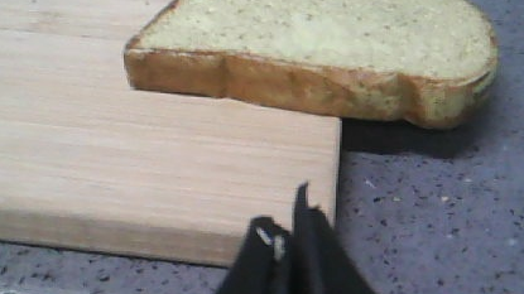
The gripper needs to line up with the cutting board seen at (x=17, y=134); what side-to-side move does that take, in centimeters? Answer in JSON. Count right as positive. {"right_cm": -10}
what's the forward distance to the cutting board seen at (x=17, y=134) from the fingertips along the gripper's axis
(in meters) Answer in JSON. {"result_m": 0.10}
